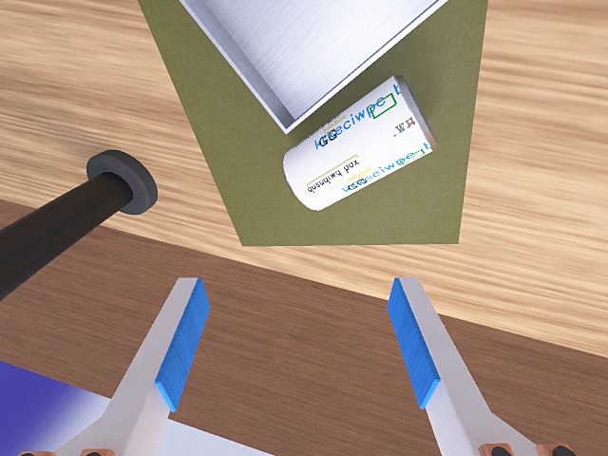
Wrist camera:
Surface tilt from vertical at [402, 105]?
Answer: Approximately 59 deg.
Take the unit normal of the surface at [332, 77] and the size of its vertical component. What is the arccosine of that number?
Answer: Approximately 1 deg.
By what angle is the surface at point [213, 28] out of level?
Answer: Approximately 89 deg.
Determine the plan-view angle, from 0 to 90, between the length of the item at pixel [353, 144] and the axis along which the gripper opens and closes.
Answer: Approximately 39 deg.
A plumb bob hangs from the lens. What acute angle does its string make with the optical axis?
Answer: Approximately 39 deg.
